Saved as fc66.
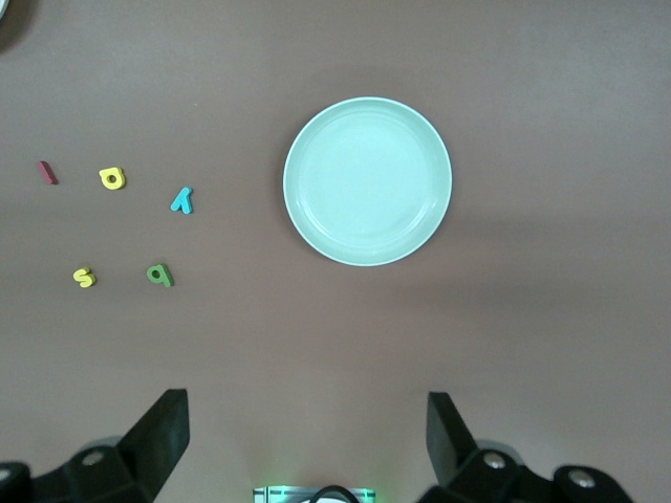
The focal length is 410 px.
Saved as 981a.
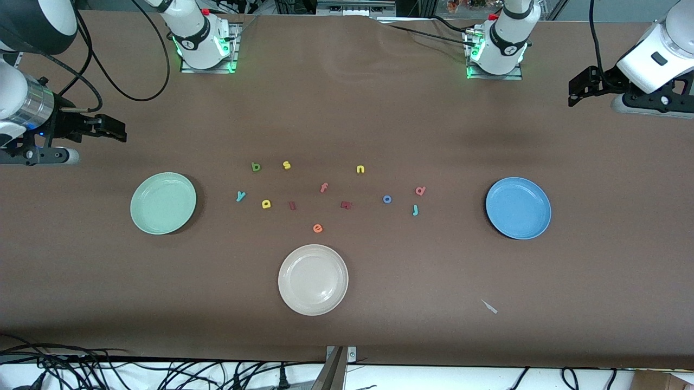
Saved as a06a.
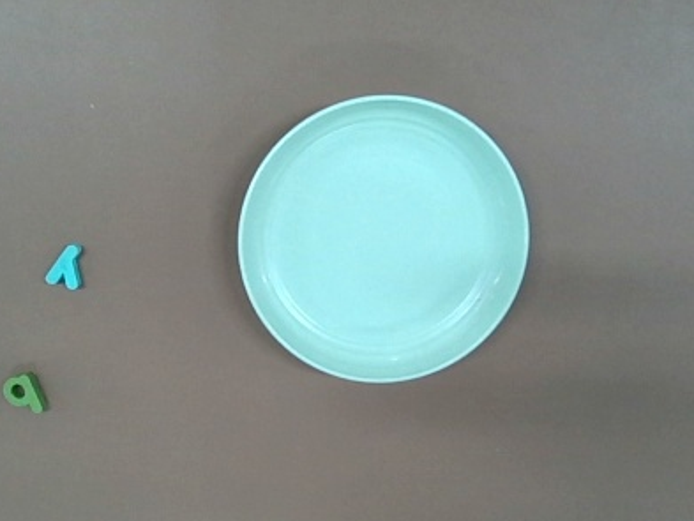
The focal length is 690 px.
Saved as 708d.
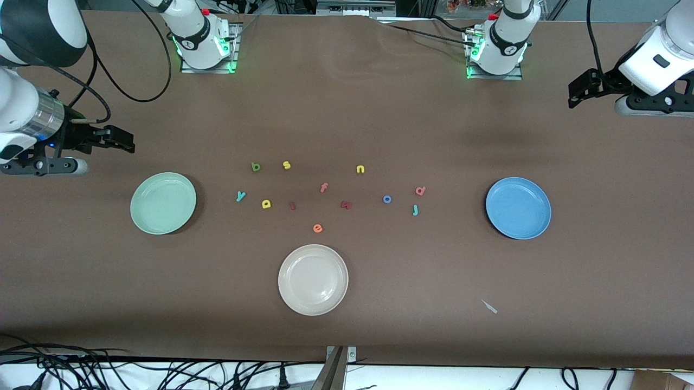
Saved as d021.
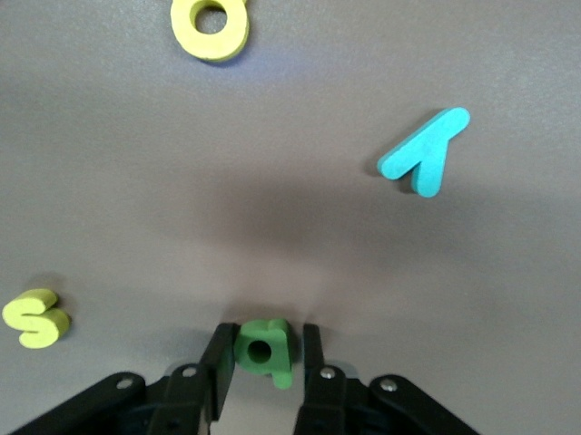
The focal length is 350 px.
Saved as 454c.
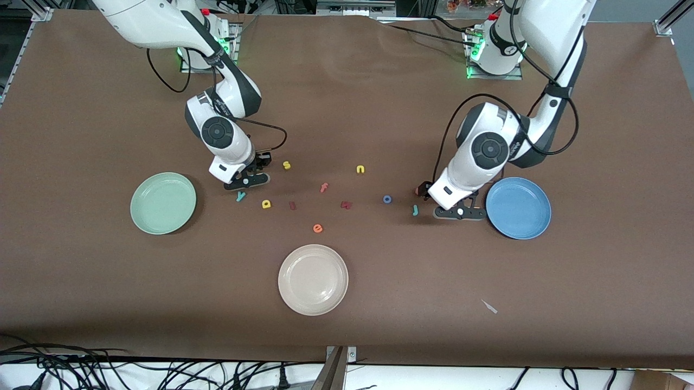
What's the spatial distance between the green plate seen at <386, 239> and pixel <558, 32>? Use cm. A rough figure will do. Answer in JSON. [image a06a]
{"answer_cm": 18}
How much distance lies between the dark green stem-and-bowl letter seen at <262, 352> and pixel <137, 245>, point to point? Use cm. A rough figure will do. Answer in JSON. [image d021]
{"answer_cm": 7}
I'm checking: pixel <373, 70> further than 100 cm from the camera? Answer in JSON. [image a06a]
{"answer": false}
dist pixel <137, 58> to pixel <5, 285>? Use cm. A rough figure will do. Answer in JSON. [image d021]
{"answer_cm": 11}
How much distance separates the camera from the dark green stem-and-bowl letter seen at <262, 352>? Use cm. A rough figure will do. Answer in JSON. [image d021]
{"answer_cm": 16}
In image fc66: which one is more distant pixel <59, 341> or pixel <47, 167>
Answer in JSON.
{"answer": "pixel <59, 341>"}
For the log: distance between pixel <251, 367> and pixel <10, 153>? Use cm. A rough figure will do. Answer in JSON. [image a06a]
{"answer_cm": 23}
